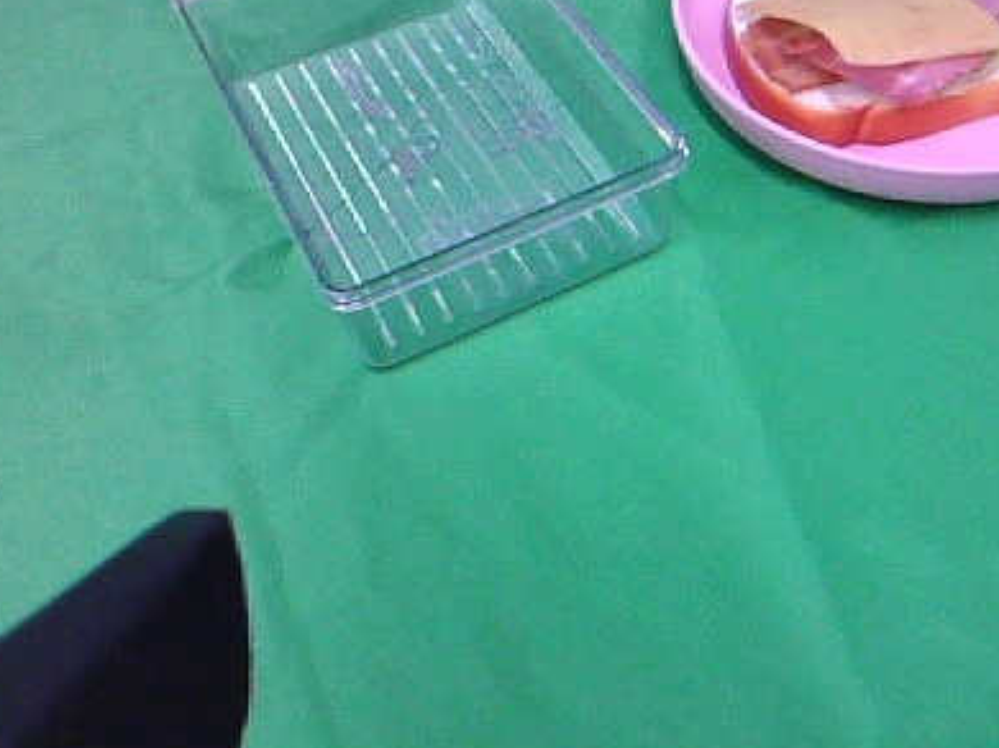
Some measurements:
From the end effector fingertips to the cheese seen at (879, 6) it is 42.1 centimetres.
